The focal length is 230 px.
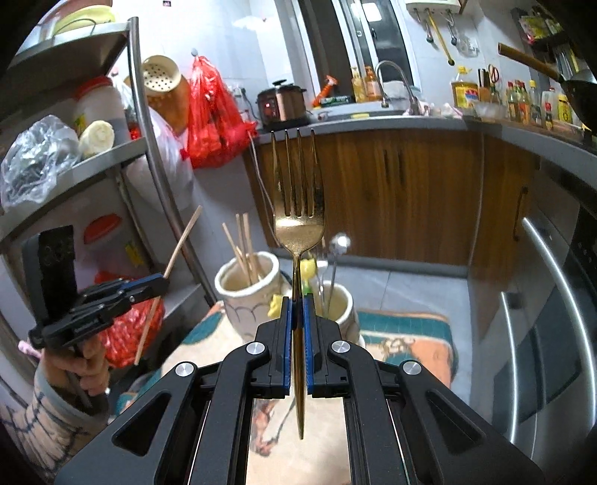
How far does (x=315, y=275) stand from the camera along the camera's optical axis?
27.9cm

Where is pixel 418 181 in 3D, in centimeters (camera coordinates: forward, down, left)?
(87.1, -28.2, -51.9)

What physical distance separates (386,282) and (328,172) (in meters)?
0.638

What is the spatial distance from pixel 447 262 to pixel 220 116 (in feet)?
4.268

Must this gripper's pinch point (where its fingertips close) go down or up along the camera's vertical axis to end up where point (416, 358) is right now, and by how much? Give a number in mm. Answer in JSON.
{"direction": "down", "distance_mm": 121}

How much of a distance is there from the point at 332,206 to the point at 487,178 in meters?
0.760

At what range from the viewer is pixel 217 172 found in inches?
42.81

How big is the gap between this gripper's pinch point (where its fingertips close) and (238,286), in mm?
185

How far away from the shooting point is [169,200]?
1.684 ft

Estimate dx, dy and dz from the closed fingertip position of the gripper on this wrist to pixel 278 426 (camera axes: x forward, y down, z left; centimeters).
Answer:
(9.7, 19.3, 2.7)

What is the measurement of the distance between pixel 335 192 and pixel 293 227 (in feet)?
3.301

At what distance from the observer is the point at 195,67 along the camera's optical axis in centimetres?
77.5

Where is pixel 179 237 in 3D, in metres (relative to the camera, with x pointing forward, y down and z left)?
(0.556, -0.025, 0.319)

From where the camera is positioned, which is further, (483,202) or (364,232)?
(364,232)

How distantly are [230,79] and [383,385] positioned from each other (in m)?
1.456

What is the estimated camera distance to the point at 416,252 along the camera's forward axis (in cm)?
105.5

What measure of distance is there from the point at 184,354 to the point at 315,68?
1862 millimetres

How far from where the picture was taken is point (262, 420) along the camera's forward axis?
0.235 m

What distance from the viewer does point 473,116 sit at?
50.1 centimetres

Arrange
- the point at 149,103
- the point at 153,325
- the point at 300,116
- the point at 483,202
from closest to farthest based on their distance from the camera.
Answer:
the point at 153,325
the point at 149,103
the point at 483,202
the point at 300,116

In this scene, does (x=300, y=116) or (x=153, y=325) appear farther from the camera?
(x=300, y=116)

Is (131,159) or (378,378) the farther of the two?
(131,159)

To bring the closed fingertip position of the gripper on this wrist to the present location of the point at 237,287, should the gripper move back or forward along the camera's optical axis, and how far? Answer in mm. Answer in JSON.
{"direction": "forward", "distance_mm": 162}

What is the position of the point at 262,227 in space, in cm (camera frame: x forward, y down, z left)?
(144.6, -12.0, 22.8)

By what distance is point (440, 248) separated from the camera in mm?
979

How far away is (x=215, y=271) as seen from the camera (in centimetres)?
114.5

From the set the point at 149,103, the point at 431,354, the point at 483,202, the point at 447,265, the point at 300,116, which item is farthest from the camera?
the point at 300,116
